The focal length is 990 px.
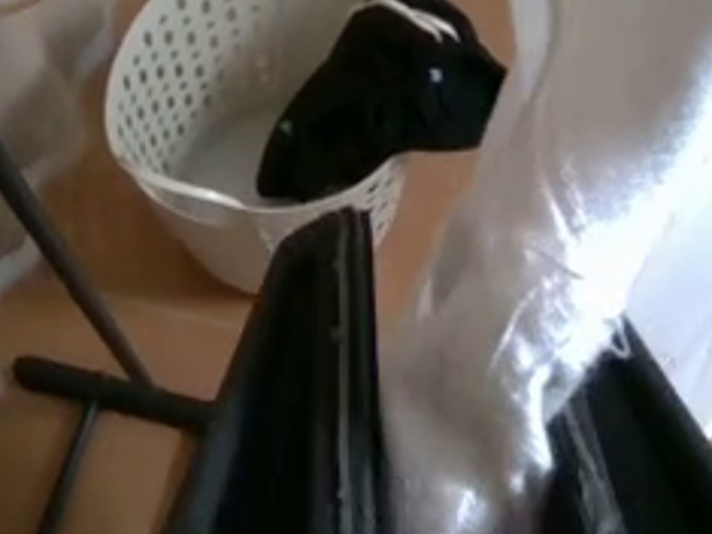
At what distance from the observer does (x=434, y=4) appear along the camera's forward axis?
118.6 cm

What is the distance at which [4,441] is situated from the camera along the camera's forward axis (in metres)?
1.349

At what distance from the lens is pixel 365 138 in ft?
3.947

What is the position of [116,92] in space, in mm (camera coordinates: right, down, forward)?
(-300, -218, 1241)

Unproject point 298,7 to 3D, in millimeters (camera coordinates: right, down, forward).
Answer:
(-80, -359, 1379)

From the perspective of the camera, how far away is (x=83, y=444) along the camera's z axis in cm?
133.5

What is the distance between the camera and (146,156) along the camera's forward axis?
52.34 inches

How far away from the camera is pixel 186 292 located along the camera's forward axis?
1.463 m

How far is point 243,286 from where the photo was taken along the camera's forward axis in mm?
1424

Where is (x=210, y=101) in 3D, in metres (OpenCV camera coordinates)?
(-0.213, -0.242, 1.454)

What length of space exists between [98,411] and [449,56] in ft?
2.208

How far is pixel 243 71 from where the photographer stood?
146.3 cm

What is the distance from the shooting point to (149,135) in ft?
4.391
